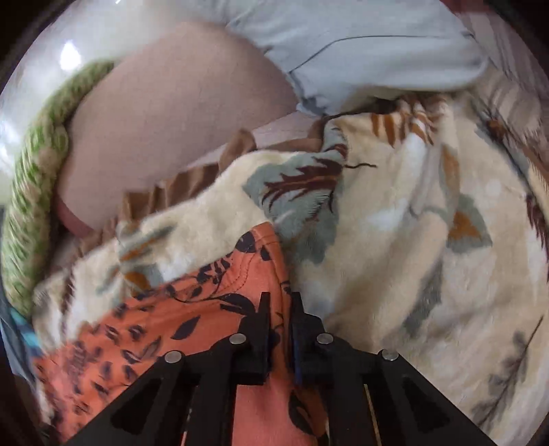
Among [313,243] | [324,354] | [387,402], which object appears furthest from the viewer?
[313,243]

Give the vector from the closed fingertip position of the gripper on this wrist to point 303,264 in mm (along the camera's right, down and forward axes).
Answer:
(15, -20, 4)

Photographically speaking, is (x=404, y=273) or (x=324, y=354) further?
(x=404, y=273)

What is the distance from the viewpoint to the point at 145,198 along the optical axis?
0.672ft

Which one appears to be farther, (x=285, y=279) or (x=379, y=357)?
(x=285, y=279)

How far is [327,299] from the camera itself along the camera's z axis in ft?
0.391

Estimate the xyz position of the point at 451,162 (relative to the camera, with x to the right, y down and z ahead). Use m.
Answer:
(0.134, -0.059, 0.114)

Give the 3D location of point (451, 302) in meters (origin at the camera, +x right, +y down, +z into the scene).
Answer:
(0.110, 0.040, 0.095)

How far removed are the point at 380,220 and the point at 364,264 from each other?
3.4 cm

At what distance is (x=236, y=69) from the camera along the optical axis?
0.644 feet

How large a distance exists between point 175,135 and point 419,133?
29.4 centimetres

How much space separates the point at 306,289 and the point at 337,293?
19 millimetres

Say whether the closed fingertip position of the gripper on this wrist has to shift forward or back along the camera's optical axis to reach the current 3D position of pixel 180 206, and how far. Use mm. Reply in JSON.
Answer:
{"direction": "forward", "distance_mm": 61}

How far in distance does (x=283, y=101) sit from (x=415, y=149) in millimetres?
182

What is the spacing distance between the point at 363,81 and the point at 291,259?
15.5 centimetres

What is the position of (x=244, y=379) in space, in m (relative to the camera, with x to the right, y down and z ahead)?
(-0.013, 0.052, 0.065)

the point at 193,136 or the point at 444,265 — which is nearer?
the point at 444,265

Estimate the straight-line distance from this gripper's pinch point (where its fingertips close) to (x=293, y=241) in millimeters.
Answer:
36

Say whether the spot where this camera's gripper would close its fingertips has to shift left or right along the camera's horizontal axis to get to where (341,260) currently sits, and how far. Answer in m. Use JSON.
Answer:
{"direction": "right", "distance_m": 0.040}

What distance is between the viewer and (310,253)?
0.448 feet

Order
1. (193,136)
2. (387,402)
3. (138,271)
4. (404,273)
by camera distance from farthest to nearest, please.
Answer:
(193,136)
(138,271)
(404,273)
(387,402)

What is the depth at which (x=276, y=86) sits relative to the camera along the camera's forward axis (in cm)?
21.7

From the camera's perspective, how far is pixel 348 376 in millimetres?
56

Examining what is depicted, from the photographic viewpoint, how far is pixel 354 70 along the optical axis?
12.0 cm

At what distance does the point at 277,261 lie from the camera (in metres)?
0.114

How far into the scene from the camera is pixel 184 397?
0.053m
